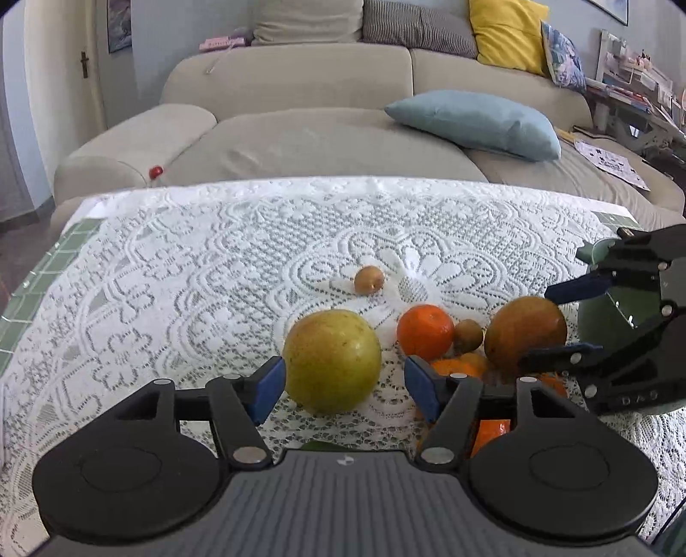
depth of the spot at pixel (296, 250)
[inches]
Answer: approximately 13.8in
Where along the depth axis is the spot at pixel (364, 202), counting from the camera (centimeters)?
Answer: approximately 43.9cm
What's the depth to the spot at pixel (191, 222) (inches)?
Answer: approximately 15.7in
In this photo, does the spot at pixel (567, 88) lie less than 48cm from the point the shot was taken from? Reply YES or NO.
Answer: NO
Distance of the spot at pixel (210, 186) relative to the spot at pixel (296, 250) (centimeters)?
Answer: approximately 25.5cm
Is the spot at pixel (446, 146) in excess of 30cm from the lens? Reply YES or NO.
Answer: YES
